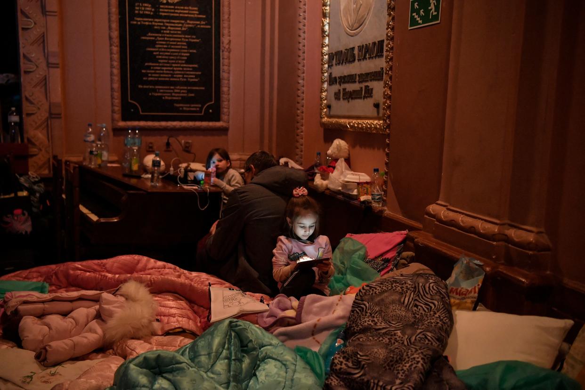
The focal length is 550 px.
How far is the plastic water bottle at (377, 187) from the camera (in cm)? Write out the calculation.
Edge pixels: (376, 168), (377, 207)
Real size: about 24.0 cm
Size in pixels = sqrt((377 - 376)^2 + (207 - 168)^2) = 39 px
Depth = focal length * real size / size in pixels = 550 * 24.0 / 39 = 338.5 cm
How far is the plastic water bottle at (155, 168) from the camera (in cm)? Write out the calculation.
Edge pixels: (157, 151), (154, 185)
Real size: about 24.6 cm
Size in pixels = sqrt((157 - 154)^2 + (185 - 151)^2) = 34 px
Depth = focal length * real size / size in pixels = 550 * 24.6 / 34 = 397.9 cm
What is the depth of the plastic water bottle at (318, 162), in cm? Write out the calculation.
Edge pixels: (317, 151), (318, 169)
Real size: about 13.9 cm
Size in pixels = sqrt((318 - 317)^2 + (169 - 151)^2) = 18 px
Depth = focal length * real size / size in pixels = 550 * 13.9 / 18 = 424.7 cm
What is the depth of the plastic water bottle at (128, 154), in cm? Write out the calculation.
Edge pixels: (128, 129), (127, 173)
Real size: about 40.0 cm
Size in pixels = sqrt((128 - 127)^2 + (173 - 129)^2) = 44 px
Depth = focal length * real size / size in pixels = 550 * 40.0 / 44 = 500.0 cm
